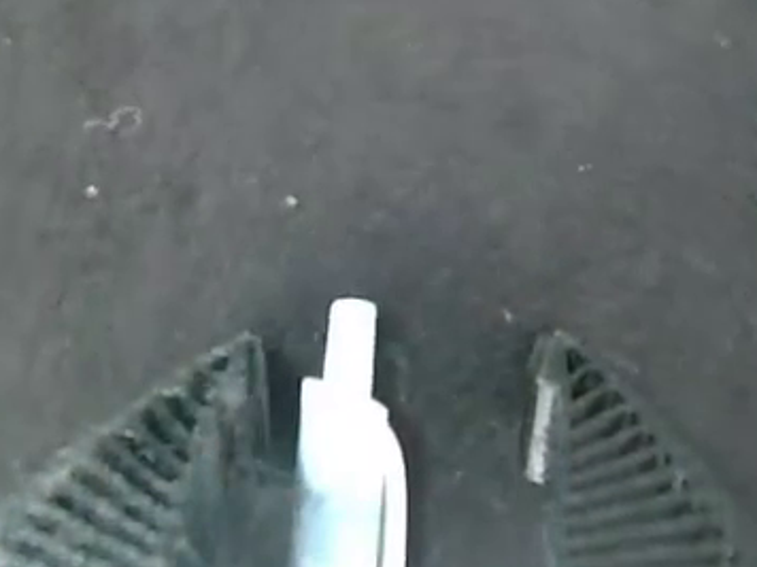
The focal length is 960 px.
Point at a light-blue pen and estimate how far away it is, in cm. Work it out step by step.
Pixel: (349, 504)
Edges: (297, 528), (405, 536)
Size in the image = sqrt((405 - 297)**2 + (536 - 528)**2) = 108 px
Real size ~ 1.4 cm
Depth = focal length * real size / size in the image = 960 * 1.4 / 108 = 12.4 cm
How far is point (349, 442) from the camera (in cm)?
12.0
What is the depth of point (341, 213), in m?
0.120
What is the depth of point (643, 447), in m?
0.103
